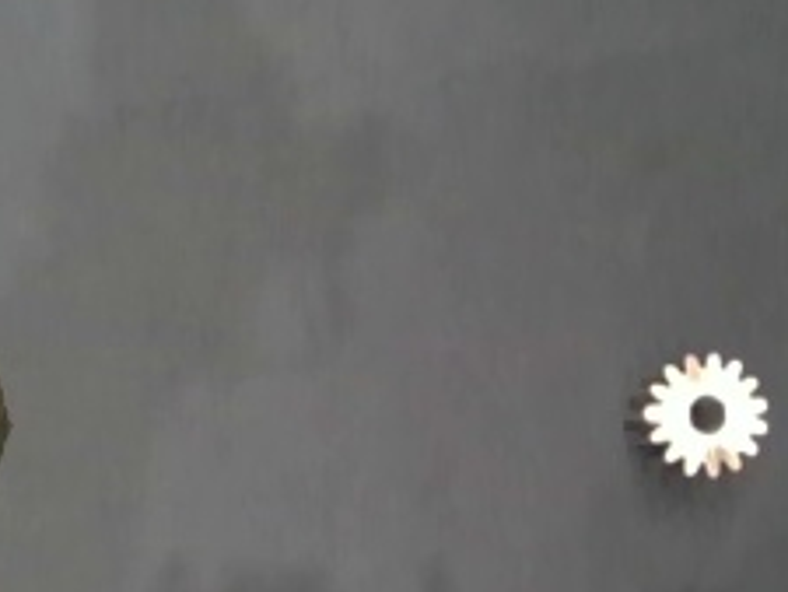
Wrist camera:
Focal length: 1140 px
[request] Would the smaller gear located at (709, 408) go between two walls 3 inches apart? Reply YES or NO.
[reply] YES
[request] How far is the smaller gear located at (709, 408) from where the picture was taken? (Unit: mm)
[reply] 467 millimeters
